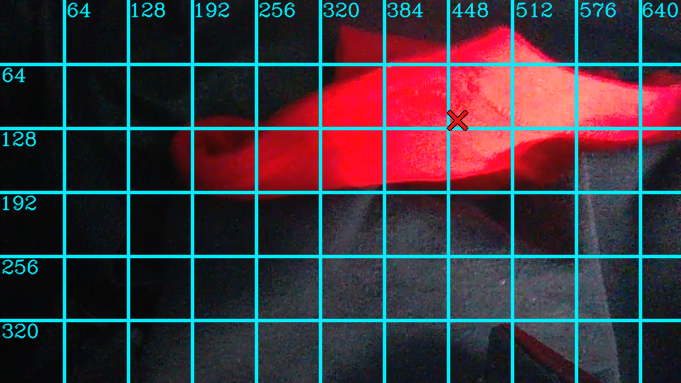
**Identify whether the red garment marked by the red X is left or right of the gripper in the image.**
right

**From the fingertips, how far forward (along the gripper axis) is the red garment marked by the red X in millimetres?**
68

